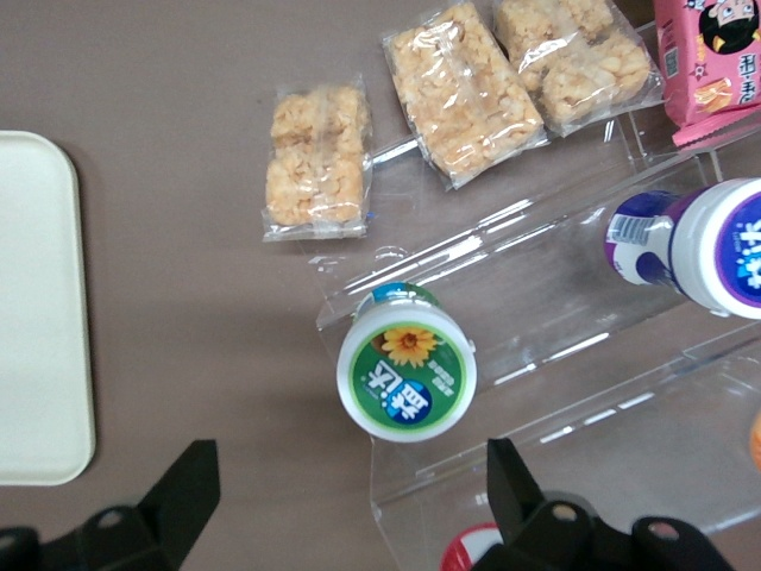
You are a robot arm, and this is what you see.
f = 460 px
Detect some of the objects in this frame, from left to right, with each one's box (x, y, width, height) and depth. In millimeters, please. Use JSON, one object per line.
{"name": "white plastic tray", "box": [0, 131, 95, 354], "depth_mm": 356}
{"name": "wrapped rice cracker snack", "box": [263, 80, 109, 161], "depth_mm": 284}
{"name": "clear plastic tray", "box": [302, 107, 459, 464], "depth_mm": 338}
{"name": "wrapped rice cracker snack", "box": [383, 2, 164, 186], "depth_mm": 291}
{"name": "wrapped rice cracker snack", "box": [495, 0, 167, 136], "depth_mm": 277}
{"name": "pink snack bag", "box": [654, 0, 107, 146], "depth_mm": 259}

